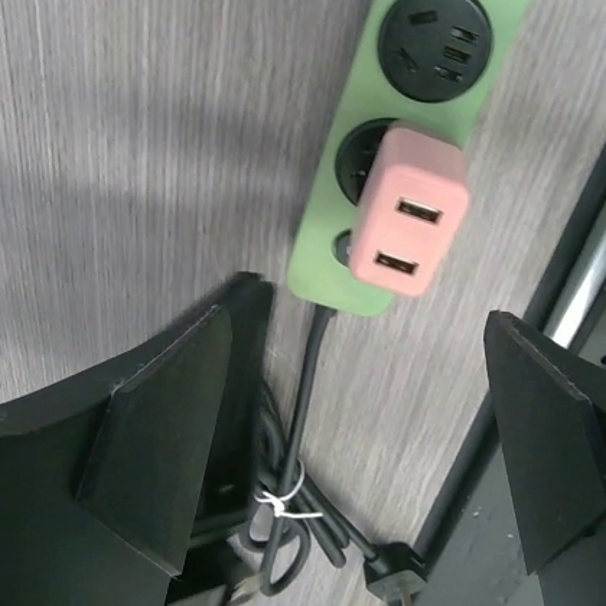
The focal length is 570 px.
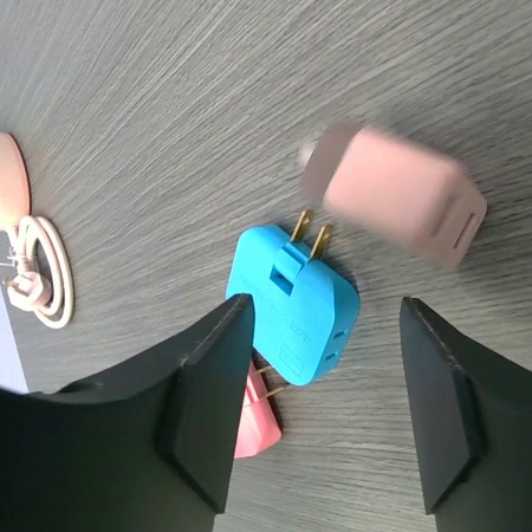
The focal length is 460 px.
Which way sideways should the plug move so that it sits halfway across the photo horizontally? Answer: Right
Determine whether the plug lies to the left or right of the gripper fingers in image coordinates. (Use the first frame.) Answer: Right
